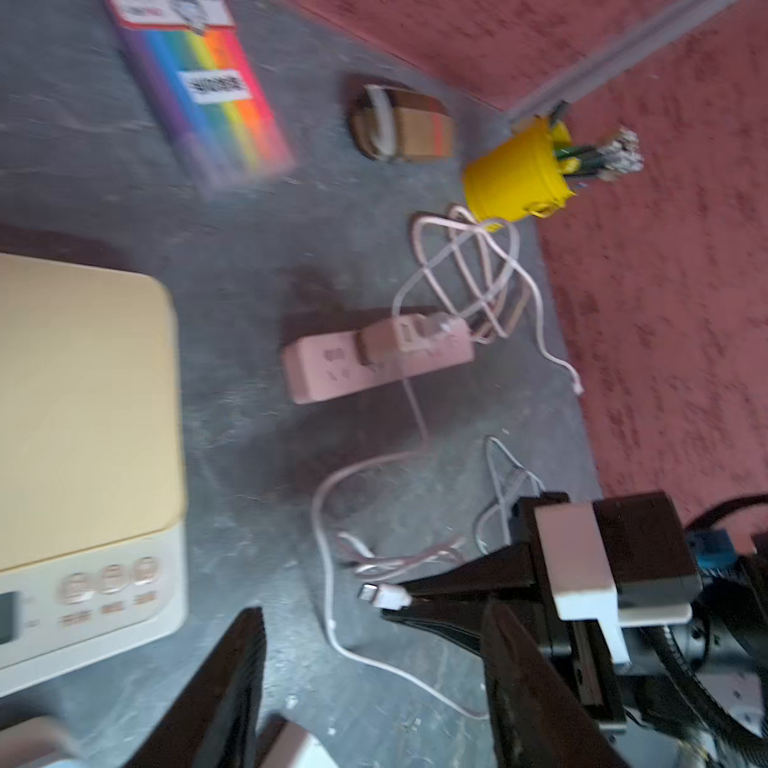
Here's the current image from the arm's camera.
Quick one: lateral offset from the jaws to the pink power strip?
Left: 3.5cm.

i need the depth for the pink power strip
31.4cm.

